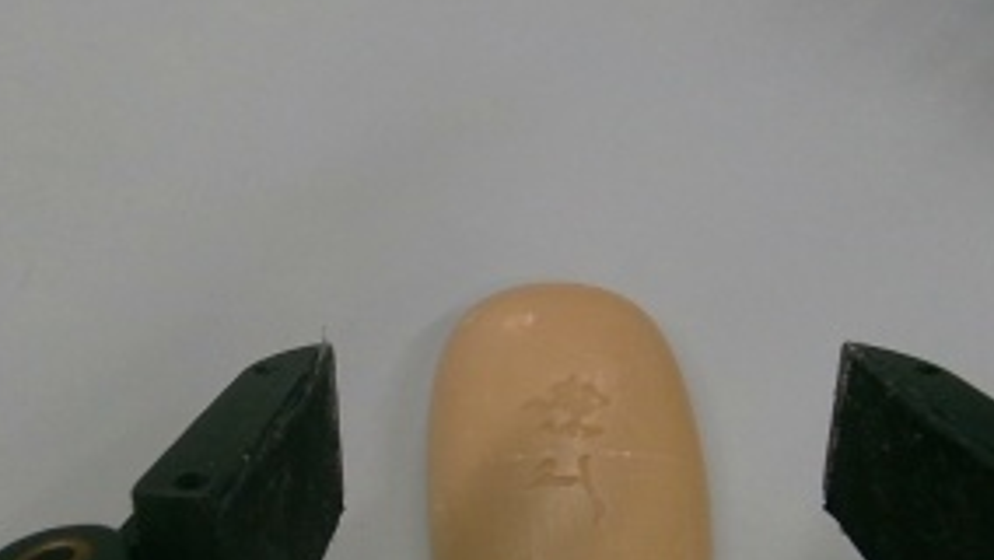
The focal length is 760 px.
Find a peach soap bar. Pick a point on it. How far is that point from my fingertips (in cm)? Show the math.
Where the fingertips would meet: pixel (569, 400), depth ≈ 11.4 cm
Peach soap bar: pixel (568, 498), depth ≈ 14.8 cm
Ahead = object depth − fingertip depth = 14.8 − 11.4 = 3.4 cm
Right of the fingertips ≈ 0.3 cm
Down from the fingertips ≈ 2.1 cm
Total distance = √(ahead² + right² + down²) = √(3.4² + 0.3² + 2.1²) = 4.0 cm
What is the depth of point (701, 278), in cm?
20.2
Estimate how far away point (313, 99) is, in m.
0.231
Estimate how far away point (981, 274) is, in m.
0.205
